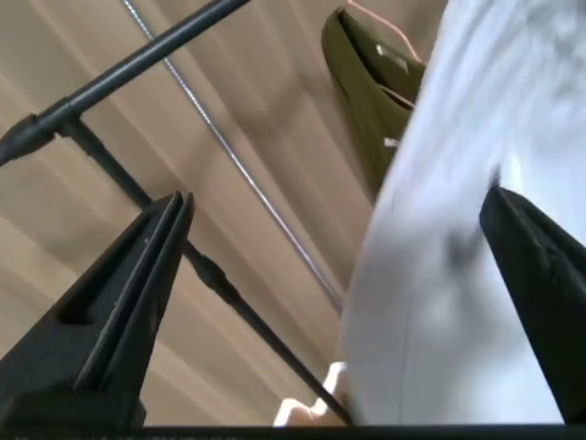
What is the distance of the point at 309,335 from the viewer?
1232 mm

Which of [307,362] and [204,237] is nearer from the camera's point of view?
[204,237]

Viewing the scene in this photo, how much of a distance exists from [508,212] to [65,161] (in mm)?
772

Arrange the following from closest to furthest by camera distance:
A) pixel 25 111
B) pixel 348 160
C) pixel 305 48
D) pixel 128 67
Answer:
pixel 128 67
pixel 25 111
pixel 305 48
pixel 348 160

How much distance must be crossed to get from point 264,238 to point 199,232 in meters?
0.150

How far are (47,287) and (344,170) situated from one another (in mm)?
692

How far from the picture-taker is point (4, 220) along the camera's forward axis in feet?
2.405

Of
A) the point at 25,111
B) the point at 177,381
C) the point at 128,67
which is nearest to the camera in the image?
the point at 128,67

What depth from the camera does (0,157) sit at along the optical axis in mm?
445

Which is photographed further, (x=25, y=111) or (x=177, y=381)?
(x=177, y=381)

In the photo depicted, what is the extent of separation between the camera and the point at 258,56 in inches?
30.24

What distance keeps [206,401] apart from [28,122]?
0.997 m

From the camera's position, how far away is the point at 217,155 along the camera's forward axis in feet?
2.663

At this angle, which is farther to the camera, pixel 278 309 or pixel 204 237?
pixel 278 309

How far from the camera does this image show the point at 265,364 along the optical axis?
118.6cm

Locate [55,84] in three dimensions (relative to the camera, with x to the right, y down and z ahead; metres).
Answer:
(-0.389, -0.221, 0.669)

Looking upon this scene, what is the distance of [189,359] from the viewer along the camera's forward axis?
1048 millimetres

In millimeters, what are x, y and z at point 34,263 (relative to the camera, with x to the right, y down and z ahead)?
(-507, 85, 805)

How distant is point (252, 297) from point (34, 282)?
0.480 m

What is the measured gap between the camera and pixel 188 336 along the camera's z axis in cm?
103.3

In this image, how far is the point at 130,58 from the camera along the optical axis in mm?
441

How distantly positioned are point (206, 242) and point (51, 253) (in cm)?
30.4

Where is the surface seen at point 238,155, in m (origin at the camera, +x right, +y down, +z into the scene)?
(-0.109, -0.129, 0.813)
